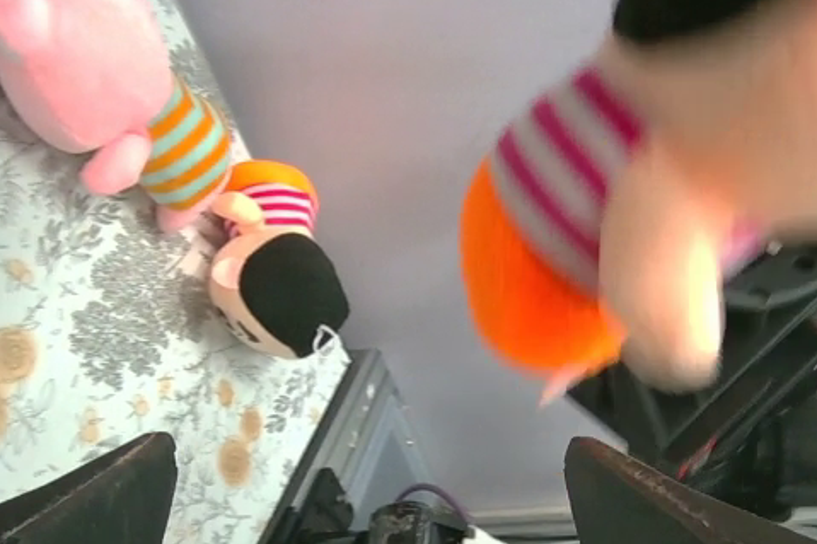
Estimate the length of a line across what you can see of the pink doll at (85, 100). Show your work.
Physical span ≈ 9.3 cm
Edge pixels: (35, 132), (165, 51)
Span in the image = √((165 - 35)² + (132 - 51)²) = 153 px
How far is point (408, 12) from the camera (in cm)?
56.4
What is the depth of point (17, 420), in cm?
37.1
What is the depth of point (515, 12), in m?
0.544
